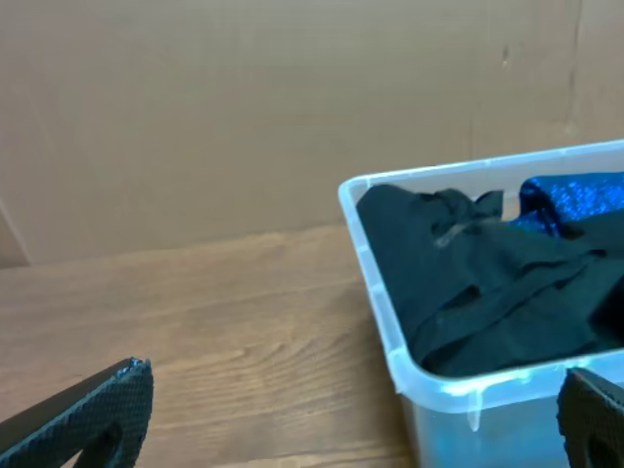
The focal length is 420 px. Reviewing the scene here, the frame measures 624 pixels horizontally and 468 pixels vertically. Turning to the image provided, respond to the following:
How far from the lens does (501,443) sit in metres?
0.204

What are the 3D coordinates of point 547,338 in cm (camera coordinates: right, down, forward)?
(12.2, 5.4, 20.6)

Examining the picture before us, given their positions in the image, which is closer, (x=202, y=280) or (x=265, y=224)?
(x=202, y=280)

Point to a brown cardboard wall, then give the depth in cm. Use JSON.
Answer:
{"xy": [261, 117], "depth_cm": 58.2}

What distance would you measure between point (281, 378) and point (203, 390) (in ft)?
0.229

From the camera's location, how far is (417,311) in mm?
235

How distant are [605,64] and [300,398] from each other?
1.959ft

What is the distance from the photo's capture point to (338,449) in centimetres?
31.0

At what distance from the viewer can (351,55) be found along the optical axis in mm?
547

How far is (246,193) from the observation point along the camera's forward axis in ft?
2.063

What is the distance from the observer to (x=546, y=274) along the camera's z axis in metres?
0.229

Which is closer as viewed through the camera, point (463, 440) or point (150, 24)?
point (463, 440)

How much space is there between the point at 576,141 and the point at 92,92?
680 millimetres

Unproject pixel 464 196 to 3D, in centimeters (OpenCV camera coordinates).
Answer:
(12.8, -3.1, 34.2)

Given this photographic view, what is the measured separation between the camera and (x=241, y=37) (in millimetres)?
538

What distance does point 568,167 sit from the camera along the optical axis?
409mm

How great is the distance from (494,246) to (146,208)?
1.715 ft

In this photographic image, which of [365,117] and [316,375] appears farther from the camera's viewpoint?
[365,117]
